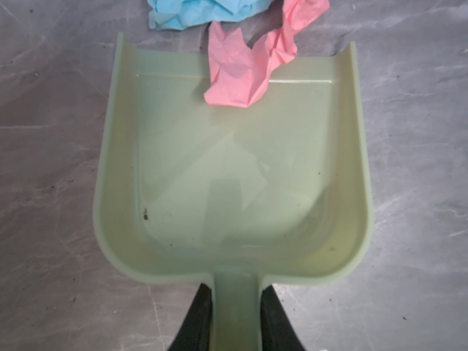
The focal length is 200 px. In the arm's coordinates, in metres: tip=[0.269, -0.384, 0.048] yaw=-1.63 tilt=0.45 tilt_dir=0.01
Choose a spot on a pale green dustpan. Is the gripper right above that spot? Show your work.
Pale green dustpan: pixel (236, 182)
Going straight down, the gripper lands at: (234, 285)
Gap right in the picture: about 0.001 m
Gap up in the picture: about 0.046 m
Picture right, in the arm's axes = (cos(yaw), sin(yaw)) = (cos(-1.63), sin(-1.63)) = (-0.059, -0.998)
Picture up, in the arm's axes = (-sin(yaw), cos(yaw)) = (0.998, -0.059)
Move = gap right * picture right + gap up * picture up = 0.001 * (-0.059, -0.998) + 0.046 * (0.998, -0.059) = (0.046, -0.004) m
Target = tip + move = (0.269, -0.384) + (0.046, -0.004) = (0.315, -0.388) m
Distance to move = sqrt(0.046^2 + (-0.004)^2) = 0.046 m
Lined up (within 0.02 m)? 0.046 >= 0.02, so no
